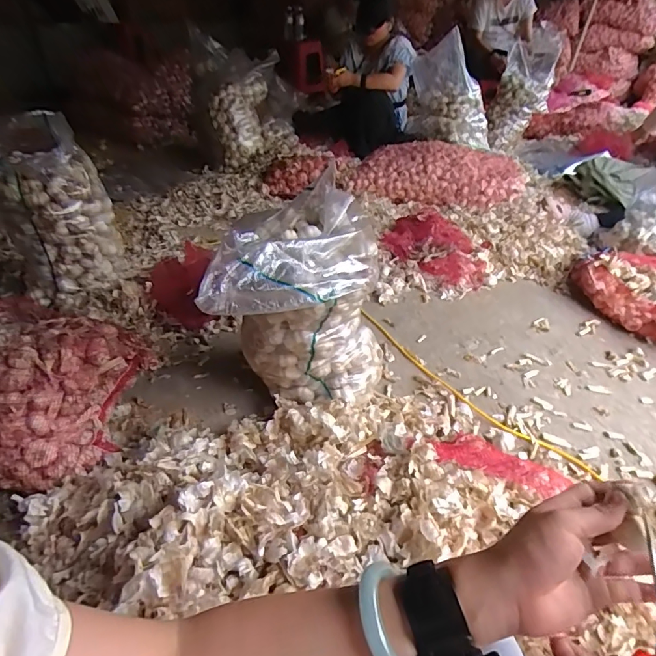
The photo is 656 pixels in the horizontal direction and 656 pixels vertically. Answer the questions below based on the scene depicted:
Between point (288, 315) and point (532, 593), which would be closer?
point (532, 593)

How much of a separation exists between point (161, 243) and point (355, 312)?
107.8cm

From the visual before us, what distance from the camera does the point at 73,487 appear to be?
32.82 inches

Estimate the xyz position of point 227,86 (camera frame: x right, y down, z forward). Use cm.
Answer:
(-45.2, -108.6, 196.9)

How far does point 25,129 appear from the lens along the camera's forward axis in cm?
114.0

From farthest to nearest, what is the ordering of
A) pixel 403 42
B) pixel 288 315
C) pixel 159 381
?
pixel 403 42
pixel 159 381
pixel 288 315

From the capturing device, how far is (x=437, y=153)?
2007 millimetres

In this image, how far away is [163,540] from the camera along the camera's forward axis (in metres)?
0.694

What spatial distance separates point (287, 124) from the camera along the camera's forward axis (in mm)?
2339

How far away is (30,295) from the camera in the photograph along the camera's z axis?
1.242 m

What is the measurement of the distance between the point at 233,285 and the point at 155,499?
422 millimetres

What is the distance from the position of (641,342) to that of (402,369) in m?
0.767

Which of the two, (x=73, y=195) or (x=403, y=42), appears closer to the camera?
(x=73, y=195)

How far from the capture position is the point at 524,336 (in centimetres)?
134.5

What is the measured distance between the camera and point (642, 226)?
1.597 meters

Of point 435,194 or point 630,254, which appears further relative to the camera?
point 435,194

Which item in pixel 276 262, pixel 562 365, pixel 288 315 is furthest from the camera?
pixel 562 365

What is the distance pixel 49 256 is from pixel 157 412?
1.836 feet

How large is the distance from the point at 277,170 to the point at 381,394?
1.346 m

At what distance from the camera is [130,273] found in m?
1.490

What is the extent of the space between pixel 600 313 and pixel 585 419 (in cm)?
50.4

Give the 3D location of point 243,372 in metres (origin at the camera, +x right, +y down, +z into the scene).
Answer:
(-0.223, 0.117, 1.152)

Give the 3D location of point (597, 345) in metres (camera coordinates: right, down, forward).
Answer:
(0.808, 0.052, 1.316)
